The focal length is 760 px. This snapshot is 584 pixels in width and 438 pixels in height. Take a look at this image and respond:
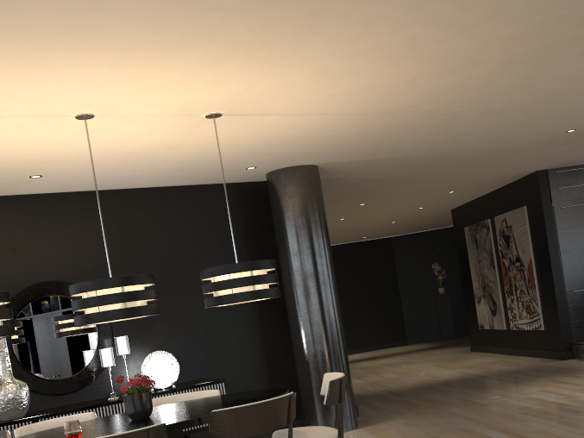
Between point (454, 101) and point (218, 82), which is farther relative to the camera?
point (454, 101)

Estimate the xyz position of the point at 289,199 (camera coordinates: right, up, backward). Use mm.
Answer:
(-25, 188, -7764)

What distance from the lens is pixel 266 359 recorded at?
7984 mm

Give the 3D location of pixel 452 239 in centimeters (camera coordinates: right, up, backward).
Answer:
(395, -50, -1880)

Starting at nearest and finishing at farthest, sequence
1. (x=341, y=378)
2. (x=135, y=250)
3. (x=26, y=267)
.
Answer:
(x=341, y=378), (x=26, y=267), (x=135, y=250)

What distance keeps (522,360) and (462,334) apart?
7.17 meters

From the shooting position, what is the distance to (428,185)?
10.8m

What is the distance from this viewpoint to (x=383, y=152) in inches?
307

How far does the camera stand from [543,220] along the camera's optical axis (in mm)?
10916

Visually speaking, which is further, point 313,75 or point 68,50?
point 313,75

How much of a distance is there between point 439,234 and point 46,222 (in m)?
13.1

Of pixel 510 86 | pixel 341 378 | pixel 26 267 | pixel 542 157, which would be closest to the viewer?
pixel 341 378

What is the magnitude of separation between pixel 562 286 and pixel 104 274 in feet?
21.8

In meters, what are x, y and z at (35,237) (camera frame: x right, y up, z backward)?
(-2.35, -0.18, -7.07)

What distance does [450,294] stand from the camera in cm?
1868

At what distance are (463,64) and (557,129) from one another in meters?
3.31

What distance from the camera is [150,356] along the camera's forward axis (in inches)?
272

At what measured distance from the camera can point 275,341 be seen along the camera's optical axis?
807 centimetres

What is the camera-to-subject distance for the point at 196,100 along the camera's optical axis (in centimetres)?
506

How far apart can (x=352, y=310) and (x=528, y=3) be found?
583 inches

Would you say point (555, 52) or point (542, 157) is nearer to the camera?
point (555, 52)

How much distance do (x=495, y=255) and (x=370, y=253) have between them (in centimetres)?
635

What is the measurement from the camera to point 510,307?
12.3 m
